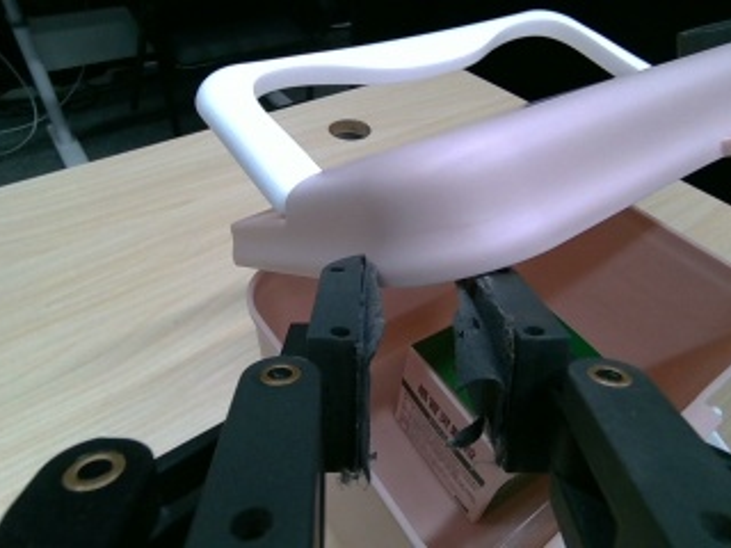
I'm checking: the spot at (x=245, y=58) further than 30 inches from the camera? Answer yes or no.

yes

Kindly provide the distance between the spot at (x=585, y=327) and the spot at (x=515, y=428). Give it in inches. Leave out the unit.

10.8

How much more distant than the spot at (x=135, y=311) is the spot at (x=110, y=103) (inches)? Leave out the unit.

57.9

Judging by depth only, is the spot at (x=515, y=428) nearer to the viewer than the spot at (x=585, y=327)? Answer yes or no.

yes

